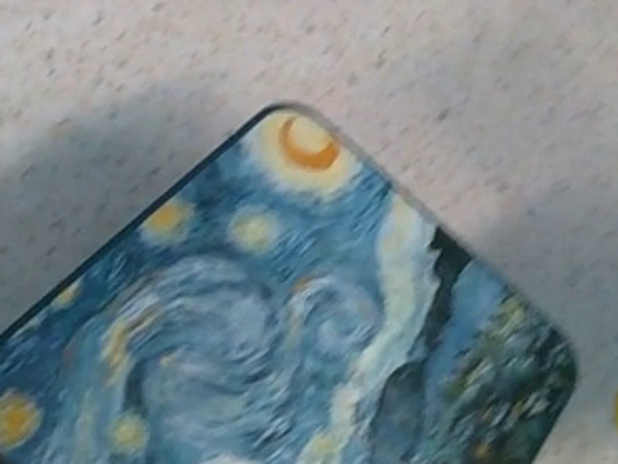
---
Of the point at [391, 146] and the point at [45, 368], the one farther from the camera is the point at [391, 146].
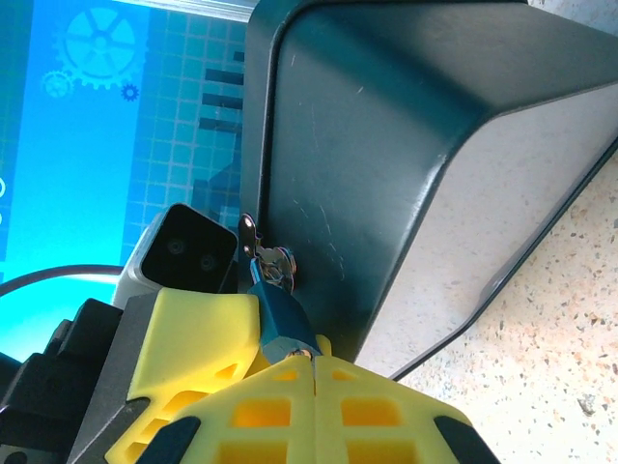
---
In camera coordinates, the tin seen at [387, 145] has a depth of 79mm.
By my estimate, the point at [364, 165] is 86mm from the camera.
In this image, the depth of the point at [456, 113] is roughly 70mm.
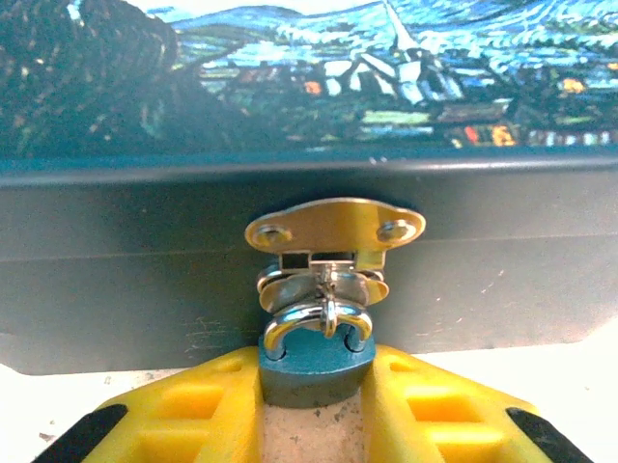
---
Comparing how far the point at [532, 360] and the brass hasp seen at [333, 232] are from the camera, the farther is the point at [532, 360].
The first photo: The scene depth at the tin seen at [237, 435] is 205mm.
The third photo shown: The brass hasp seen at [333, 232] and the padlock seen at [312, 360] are 34mm apart.
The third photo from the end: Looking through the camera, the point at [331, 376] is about 223mm away.
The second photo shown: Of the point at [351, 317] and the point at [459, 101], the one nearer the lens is the point at [459, 101].
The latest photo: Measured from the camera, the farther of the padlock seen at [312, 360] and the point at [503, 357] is the point at [503, 357].
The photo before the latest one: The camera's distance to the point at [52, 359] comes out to 136mm.
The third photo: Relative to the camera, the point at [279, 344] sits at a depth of 73mm.
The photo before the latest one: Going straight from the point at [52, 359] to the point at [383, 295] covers 123mm.
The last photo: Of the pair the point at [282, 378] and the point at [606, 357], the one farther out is the point at [606, 357].
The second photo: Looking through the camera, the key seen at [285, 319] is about 106mm away.
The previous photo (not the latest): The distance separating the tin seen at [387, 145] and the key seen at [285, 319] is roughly 55mm.
